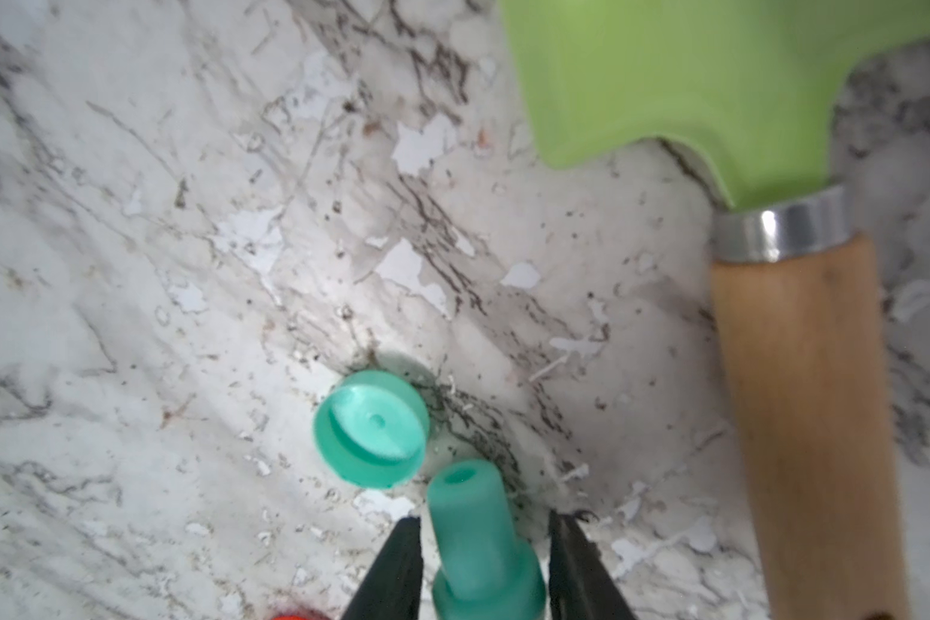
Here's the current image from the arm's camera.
To bring the tool in line with the teal cap, nudge it left.
In the camera picture, the jaws need to travel toward the teal cap by going up.
The green garden fork lies to the gripper's right.
To point straight at the green garden fork, the robot's hand shifts in its camera picture up.
Measured at the fingertips, my distance to the teal stamp is 0.4 in.
The axial distance from the jaws to the green garden fork is 0.5 in.
